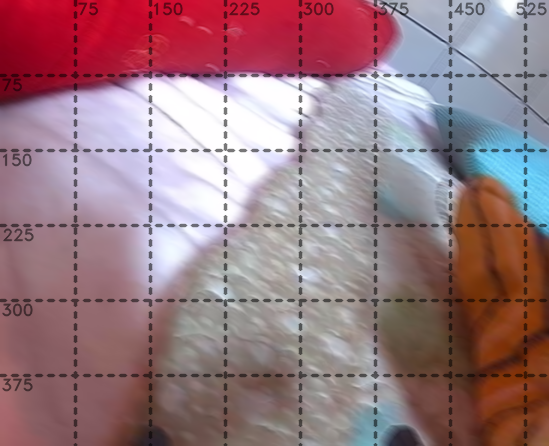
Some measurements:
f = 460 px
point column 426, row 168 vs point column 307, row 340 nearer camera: Point column 307, row 340.
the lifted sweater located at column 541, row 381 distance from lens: 7.5 inches.
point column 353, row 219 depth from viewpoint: 14.1 inches.
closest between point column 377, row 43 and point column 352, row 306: Point column 352, row 306.
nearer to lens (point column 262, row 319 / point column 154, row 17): Point column 262, row 319.
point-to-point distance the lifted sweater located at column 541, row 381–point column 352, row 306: 4.6 inches.
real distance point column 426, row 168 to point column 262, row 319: 16.2 inches.
